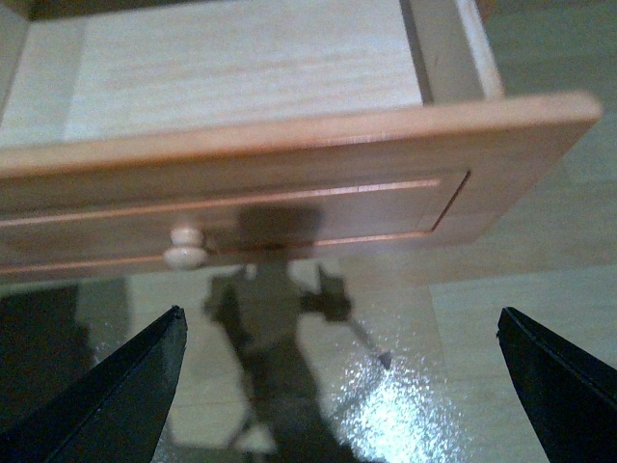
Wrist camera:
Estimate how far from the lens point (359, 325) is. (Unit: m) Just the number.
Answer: 0.541
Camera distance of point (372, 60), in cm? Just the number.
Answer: 30.6
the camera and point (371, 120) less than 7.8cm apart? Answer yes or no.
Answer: No.
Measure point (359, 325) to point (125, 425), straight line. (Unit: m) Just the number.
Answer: 0.488
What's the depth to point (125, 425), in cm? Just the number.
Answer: 7.3
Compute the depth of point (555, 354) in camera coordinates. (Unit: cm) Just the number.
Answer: 7.8
